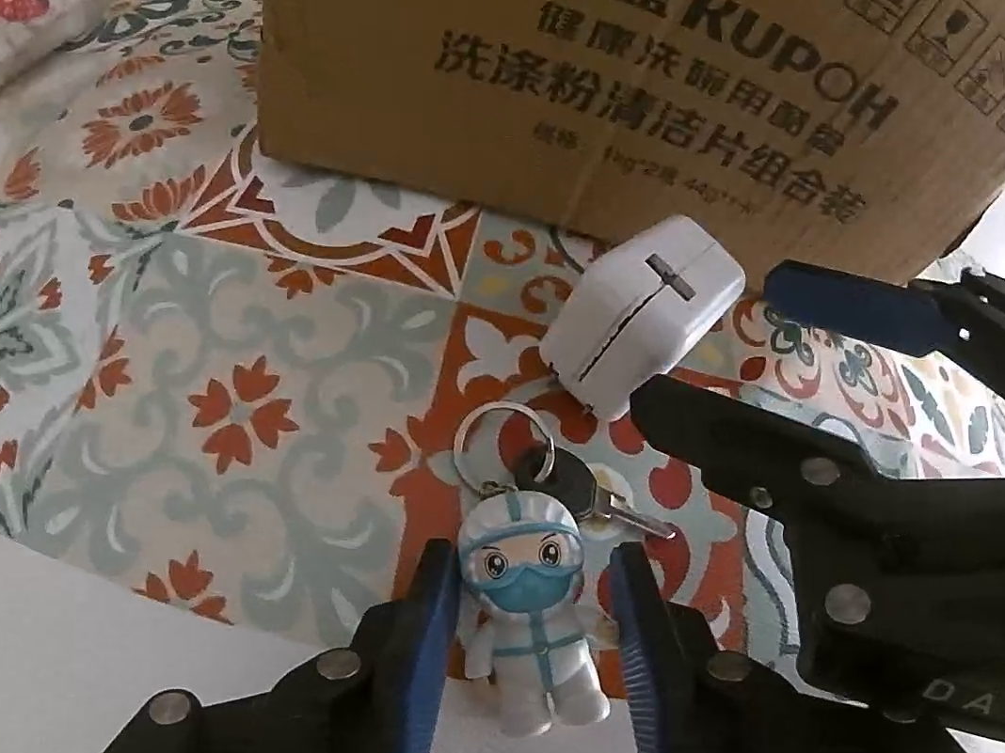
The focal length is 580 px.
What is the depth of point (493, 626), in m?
0.112
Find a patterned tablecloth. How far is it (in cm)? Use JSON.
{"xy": [73, 302], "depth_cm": 12.4}
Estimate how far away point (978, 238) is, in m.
0.358
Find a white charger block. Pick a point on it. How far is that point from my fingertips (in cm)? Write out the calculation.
Where the fingertips would meet: pixel (535, 564), depth ~ 13.1 cm
White charger block: pixel (647, 316), depth ~ 12.4 cm
Ahead = object depth - fingertip depth = 12.4 - 13.1 = -0.7 cm
Right of the fingertips ~ 2.5 cm
Down from the fingertips ~ -5.6 cm
Total distance = sqrt(ahead**2 + right**2 + down**2) = sqrt((-0.7)**2 + 2.5**2 + (-5.6)**2) = 6.2 cm
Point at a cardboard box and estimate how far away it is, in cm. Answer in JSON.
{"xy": [638, 29], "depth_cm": 11.8}
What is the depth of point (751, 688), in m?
0.072
